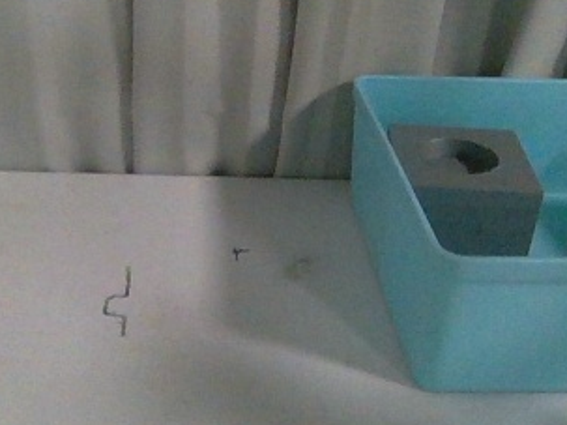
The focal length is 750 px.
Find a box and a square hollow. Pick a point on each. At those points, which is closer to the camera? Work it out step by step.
Box: at (487, 322), depth ≈ 39.7 cm
Square hollow: at (472, 176), depth ≈ 47.4 cm
Depths: 39.7 < 47.4
Closer: box
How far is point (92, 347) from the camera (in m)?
0.468
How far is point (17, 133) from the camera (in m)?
0.611
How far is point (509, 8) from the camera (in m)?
0.563
